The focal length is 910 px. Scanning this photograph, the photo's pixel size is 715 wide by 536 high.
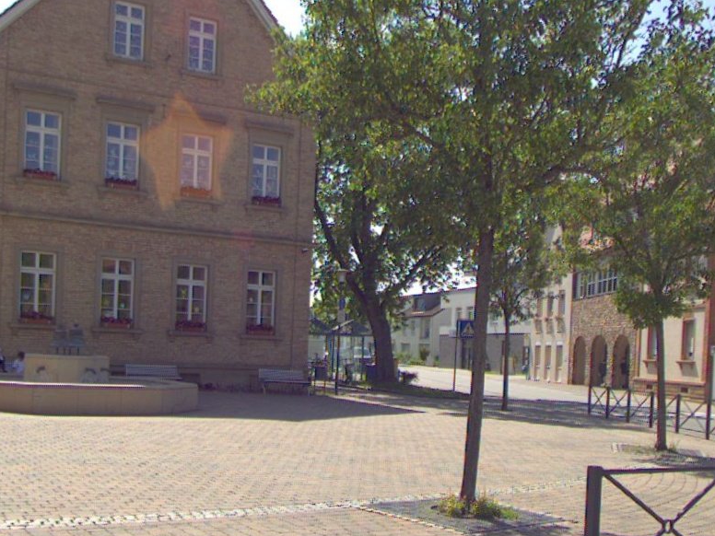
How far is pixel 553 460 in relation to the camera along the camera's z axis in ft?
47.3

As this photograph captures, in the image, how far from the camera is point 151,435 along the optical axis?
13955 mm

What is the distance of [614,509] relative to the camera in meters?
9.86

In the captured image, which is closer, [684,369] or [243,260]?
[243,260]

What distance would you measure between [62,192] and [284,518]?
21.2 m

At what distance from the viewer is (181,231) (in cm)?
2924

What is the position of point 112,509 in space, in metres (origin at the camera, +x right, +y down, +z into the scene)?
(-2.27, 2.15, 8.09)

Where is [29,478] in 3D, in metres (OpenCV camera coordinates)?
(-3.56, 2.17, 9.37)

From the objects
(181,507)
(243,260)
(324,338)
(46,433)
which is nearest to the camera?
(181,507)

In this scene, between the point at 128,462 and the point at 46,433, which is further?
the point at 46,433

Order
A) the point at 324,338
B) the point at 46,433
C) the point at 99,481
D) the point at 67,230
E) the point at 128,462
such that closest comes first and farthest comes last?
the point at 99,481 → the point at 128,462 → the point at 46,433 → the point at 67,230 → the point at 324,338

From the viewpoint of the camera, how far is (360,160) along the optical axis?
32.9 feet

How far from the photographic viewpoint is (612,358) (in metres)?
50.8

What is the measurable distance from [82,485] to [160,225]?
2032 cm

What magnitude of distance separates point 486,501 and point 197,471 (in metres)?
3.49

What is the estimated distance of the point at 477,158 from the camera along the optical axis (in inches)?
370

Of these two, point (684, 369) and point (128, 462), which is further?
point (684, 369)

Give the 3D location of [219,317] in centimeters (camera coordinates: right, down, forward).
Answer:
(-461, 157, 2982)

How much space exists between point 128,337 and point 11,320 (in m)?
3.67

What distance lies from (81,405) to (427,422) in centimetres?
726

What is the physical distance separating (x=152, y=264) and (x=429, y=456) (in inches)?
668

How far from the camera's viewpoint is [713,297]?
40025 millimetres

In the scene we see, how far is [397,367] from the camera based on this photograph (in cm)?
3705
